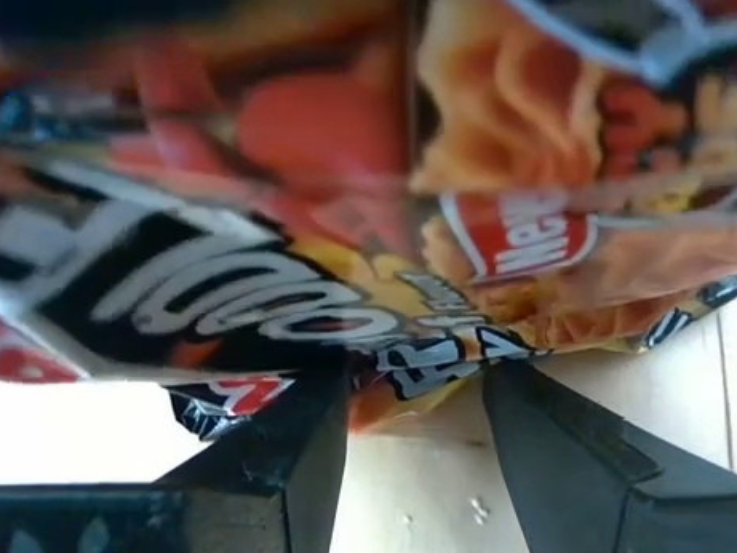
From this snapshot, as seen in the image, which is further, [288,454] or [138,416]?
[138,416]

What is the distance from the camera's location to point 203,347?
2.92 inches

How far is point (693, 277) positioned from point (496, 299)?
0.087ft

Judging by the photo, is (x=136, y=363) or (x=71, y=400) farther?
(x=71, y=400)

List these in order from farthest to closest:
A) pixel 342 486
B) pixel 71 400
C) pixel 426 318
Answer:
pixel 71 400 > pixel 342 486 > pixel 426 318

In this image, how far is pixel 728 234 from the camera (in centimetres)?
6.0

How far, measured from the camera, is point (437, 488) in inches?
3.93

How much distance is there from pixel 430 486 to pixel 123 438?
0.234ft

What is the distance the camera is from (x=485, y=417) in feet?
0.34

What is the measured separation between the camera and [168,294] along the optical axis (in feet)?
0.20

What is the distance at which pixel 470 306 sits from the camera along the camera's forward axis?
76 millimetres

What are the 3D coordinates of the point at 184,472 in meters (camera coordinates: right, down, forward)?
(-0.021, 0.023, 0.060)

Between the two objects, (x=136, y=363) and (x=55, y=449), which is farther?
(x=55, y=449)

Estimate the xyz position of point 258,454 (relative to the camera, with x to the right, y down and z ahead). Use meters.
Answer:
(-0.014, 0.022, 0.064)

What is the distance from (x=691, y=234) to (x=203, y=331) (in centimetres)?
6.2

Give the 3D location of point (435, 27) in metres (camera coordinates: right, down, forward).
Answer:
(0.005, -0.020, 0.041)

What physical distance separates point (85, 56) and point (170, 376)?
0.170 feet

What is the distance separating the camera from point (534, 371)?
0.09m

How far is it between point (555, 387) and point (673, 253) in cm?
3.2

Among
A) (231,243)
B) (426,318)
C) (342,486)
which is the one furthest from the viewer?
(342,486)

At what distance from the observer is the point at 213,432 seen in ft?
0.35

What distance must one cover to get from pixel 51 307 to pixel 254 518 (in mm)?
32

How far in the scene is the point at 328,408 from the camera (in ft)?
0.26
